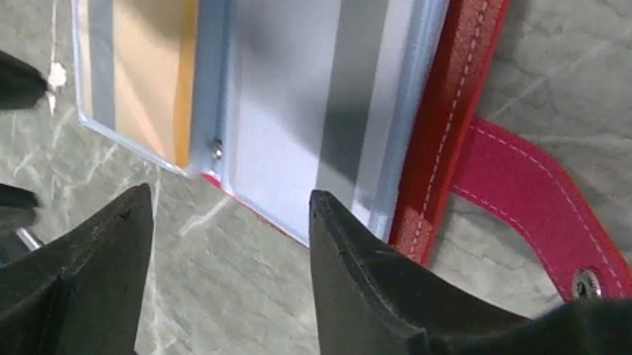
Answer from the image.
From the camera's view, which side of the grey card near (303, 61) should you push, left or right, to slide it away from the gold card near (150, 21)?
left

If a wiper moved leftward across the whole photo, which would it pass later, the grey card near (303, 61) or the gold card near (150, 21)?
the gold card

